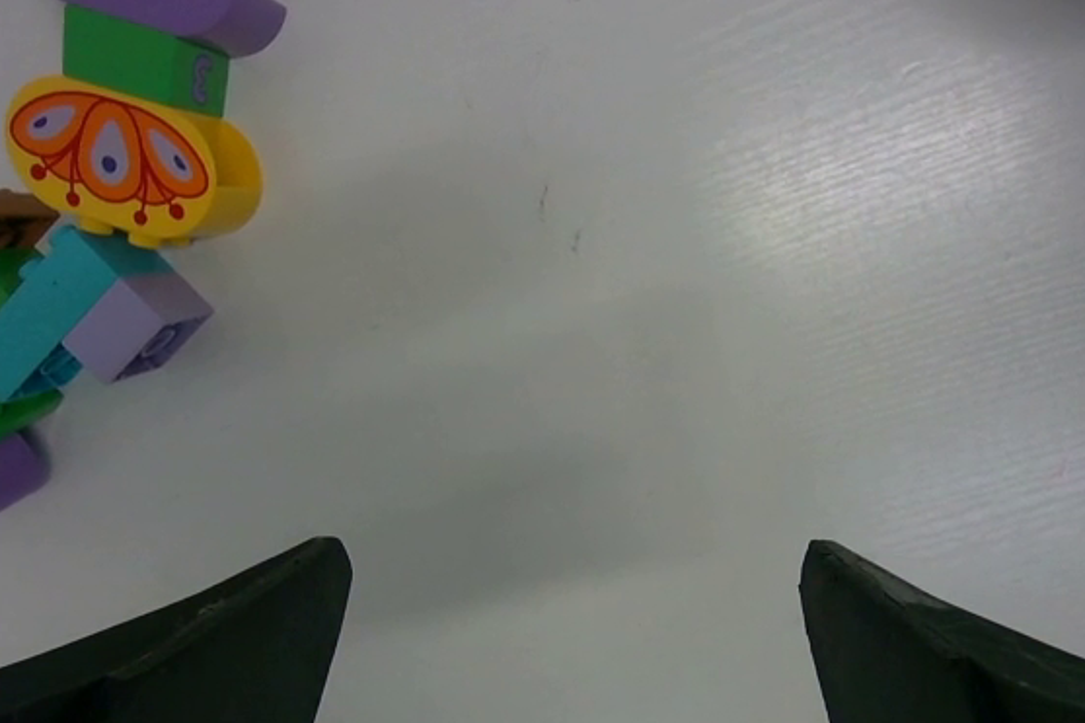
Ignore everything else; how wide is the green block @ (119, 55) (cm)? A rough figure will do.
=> It's about 2cm across.
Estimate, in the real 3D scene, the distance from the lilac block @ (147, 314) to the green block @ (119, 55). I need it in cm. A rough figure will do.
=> About 7cm, straight-line.
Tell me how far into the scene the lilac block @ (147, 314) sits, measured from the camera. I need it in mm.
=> 238mm.
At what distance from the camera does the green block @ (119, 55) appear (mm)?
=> Depth: 214mm.
